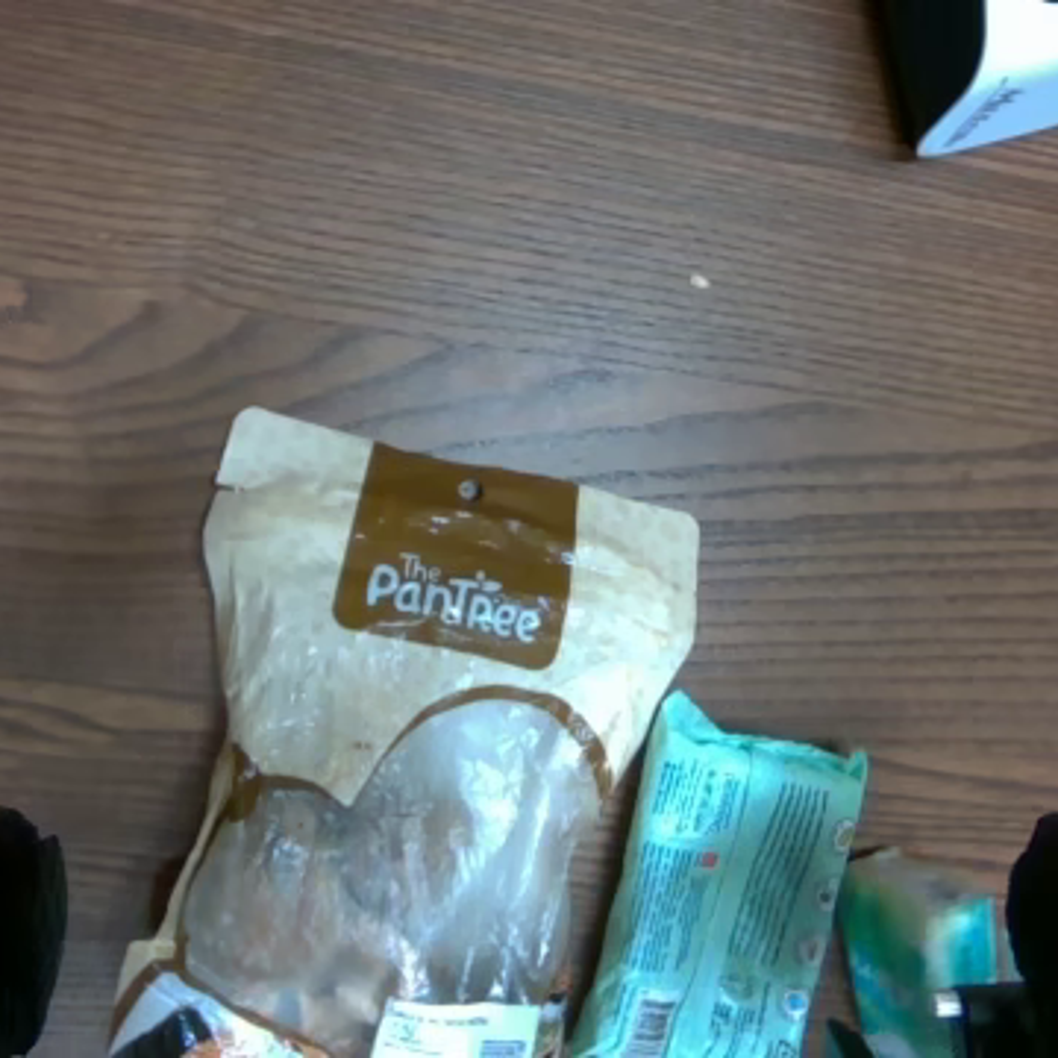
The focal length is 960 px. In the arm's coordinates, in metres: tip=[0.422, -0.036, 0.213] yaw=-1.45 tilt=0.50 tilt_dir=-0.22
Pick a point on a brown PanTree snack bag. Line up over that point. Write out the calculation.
Brown PanTree snack bag: at (459, 601)
Spot straight below the gripper: (384, 652)
Gap right in the image ~ 0.023 m
Gap up in the image ~ 0.015 m
Image right, in the arm's axes = (cos(yaw), sin(yaw)) = (cos(-1.45), sin(-1.45)) = (0.121, -0.993)
Image up, in the arm's axes = (-sin(yaw), cos(yaw)) = (0.993, 0.121)
Move = gap right * image right + gap up * image up = 0.023 * (0.121, -0.993) + 0.015 * (0.993, 0.121) = (0.018, -0.021) m
Target = tip + move = (0.422, -0.036) + (0.018, -0.021) = (0.440, -0.057) m
Distance to move = sqrt(0.018**2 + (-0.021)**2) = 0.028 m
Lined up before moving (within 0.02 m)? 0.028 >= 0.02, so no
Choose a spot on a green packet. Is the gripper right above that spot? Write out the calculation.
Green packet: at (747, 809)
Spot straight below the gripper: (384, 652)
Gap right in the image ~ 0.117 m
Gap up in the image ~ -0.051 m
Image right, in the arm's axes = (cos(yaw), sin(yaw)) = (cos(-1.45), sin(-1.45)) = (0.121, -0.993)
Image up, in the arm's axes = (-sin(yaw), cos(yaw)) = (0.993, 0.121)
Move = gap right * image right + gap up * image up = 0.117 * (0.121, -0.993) + (-0.051) * (0.993, 0.121) = (-0.036, -0.122) m
Target = tip + move = (0.422, -0.036) + (-0.036, -0.122) = (0.386, -0.158) m
Distance to move = sqrt((-0.036)**2 + (-0.122)**2) = 0.127 m
Lined up (within 0.02 m)? 0.127 >= 0.02, so no
